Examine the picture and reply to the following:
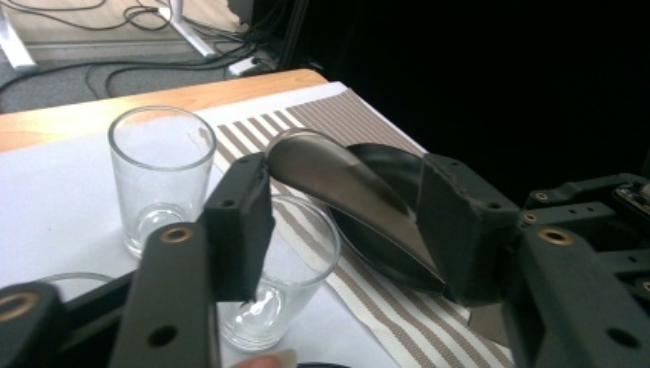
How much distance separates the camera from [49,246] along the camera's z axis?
0.808 feet

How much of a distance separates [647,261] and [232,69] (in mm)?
1805

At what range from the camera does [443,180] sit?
0.095m

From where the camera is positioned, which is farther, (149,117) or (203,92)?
(203,92)

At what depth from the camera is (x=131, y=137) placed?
0.219 metres

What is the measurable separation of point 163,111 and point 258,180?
0.166 m

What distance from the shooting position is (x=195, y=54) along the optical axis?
1.710 meters

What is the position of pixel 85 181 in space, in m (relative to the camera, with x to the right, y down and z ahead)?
(-0.212, -0.002, 0.293)

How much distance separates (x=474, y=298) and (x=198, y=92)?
18.49 inches

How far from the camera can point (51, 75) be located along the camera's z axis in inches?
49.97

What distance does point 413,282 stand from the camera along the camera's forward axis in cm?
30.8

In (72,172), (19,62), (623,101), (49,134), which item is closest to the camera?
(72,172)

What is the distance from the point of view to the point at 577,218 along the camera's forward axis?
151mm

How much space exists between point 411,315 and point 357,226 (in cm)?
10.0

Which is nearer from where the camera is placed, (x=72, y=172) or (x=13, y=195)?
(x=13, y=195)

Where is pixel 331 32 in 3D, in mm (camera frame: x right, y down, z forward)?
(35, -702, 1545)

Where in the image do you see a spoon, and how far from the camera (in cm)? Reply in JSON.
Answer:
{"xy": [338, 180], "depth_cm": 12.3}

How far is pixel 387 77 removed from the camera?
141.1 centimetres
